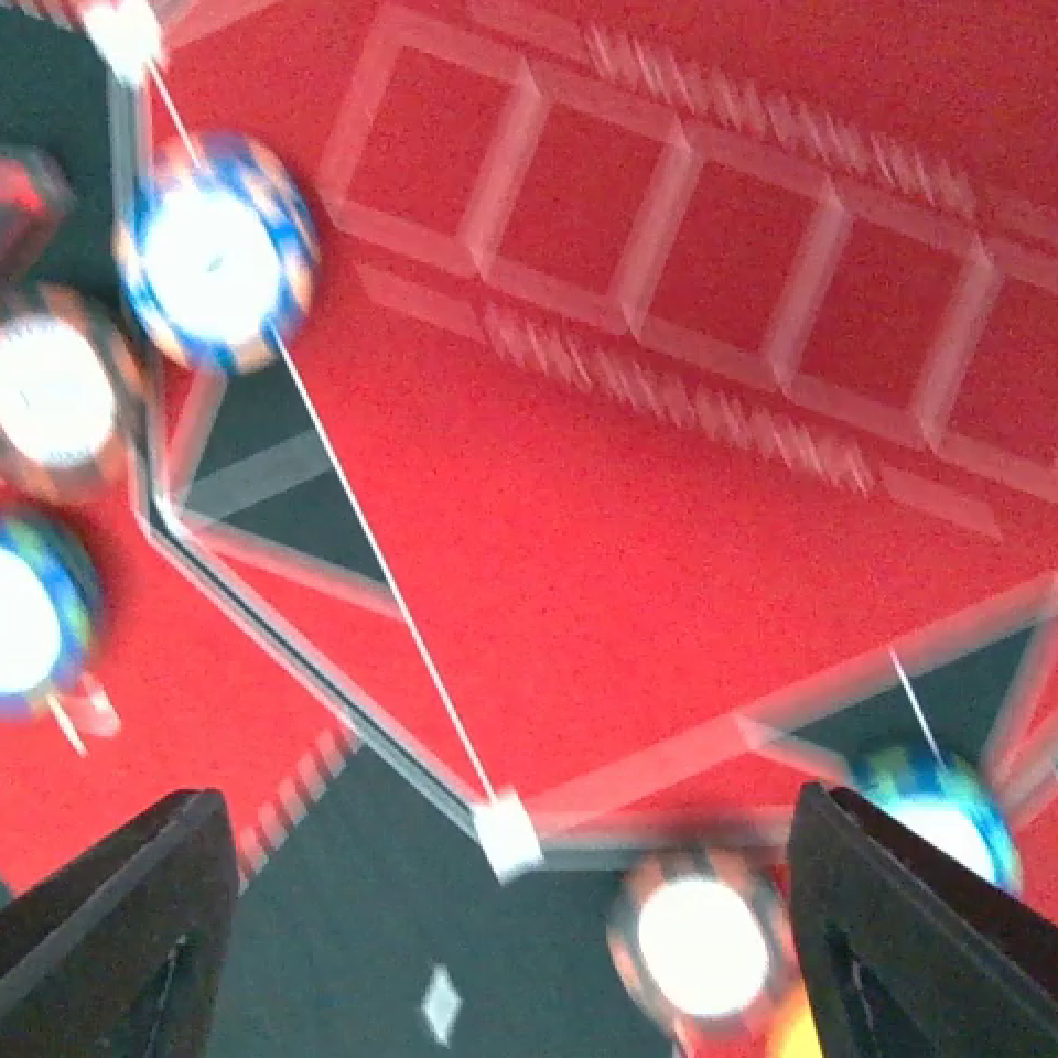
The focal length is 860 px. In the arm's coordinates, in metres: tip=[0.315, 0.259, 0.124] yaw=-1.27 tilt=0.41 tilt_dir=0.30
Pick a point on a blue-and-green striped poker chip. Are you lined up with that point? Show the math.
Blue-and-green striped poker chip: at (31, 538)
Going straight down, the gripper lands at: (509, 664)
Error right in the image ≈ -0.107 m
Error up in the image ≈ 0.031 m
Image right, in the arm's axes = (cos(yaw), sin(yaw)) = (cos(-1.27), sin(-1.27)) = (0.296, -0.955)
Image up, in the arm's axes = (-sin(yaw), cos(yaw)) = (0.955, 0.296)
Move = error right × image right + error up × image up = -0.107 × (0.296, -0.955) + 0.031 × (0.955, 0.296) = (-0.002, 0.111) m
New position = tip + move = (0.315, 0.259) + (-0.002, 0.111) = (0.313, 0.370) m
Length of the move = √((-0.002)² + 0.111²) = 0.111 m
Lined up (within 0.02 m)? 0.111 ≥ 0.02, so no
